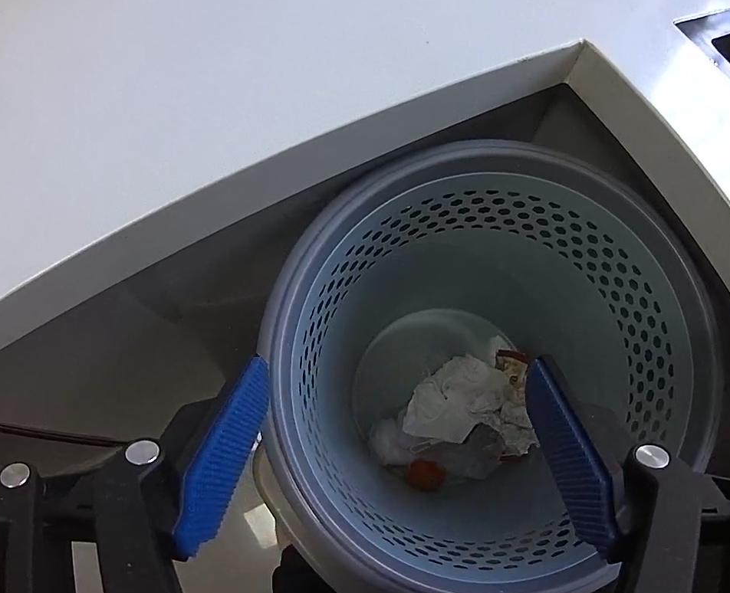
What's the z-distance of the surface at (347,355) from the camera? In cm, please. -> Around 41.7 centimeters.
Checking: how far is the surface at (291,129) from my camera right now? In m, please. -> Around 0.185 meters.
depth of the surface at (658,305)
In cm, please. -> Around 26.6 centimeters.
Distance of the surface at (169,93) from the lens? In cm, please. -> Around 19.1 centimeters.
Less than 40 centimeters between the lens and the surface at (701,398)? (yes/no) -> Yes.
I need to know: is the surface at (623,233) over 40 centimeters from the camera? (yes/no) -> No.
